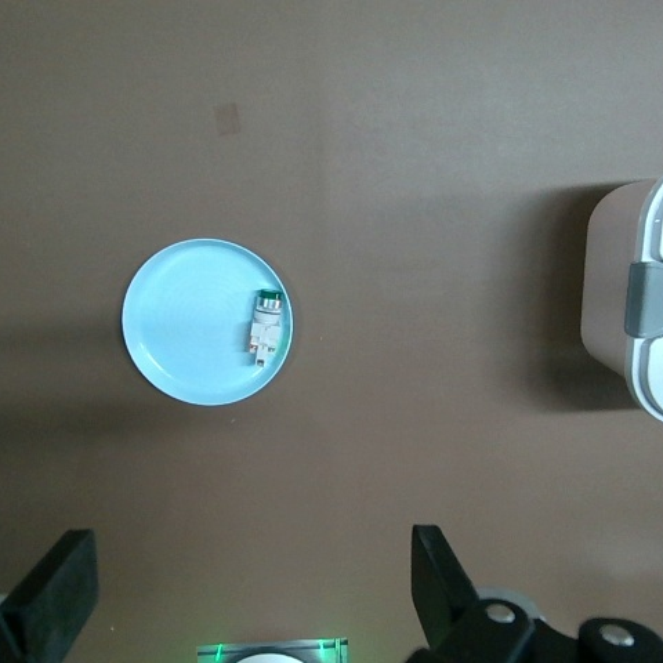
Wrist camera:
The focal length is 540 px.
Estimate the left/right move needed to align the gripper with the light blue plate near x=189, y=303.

0.101 m left

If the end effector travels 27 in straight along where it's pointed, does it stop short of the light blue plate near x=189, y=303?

no

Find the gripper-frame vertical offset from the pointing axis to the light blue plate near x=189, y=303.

0.062 m up

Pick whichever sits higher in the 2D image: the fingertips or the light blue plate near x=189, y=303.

the light blue plate near x=189, y=303

